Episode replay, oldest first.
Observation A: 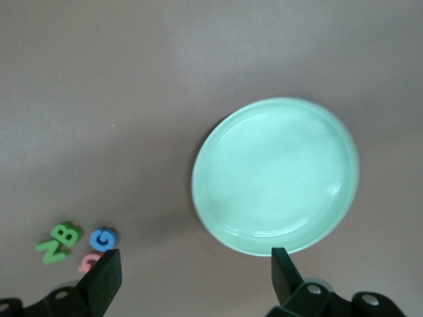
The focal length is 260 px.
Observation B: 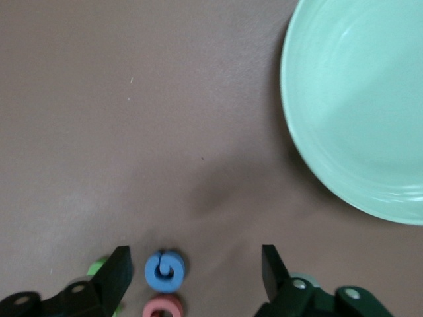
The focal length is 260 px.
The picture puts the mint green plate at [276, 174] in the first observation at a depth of 32.5 cm.
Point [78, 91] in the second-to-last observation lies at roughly 29.3 cm from the camera.
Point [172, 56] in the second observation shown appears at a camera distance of 19.2 cm.
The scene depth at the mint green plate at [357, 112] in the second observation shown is 18.8 cm.
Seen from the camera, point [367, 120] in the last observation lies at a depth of 18.8 cm.
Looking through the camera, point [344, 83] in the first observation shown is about 30.5 cm away.
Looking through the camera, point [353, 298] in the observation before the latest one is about 9.7 cm away.
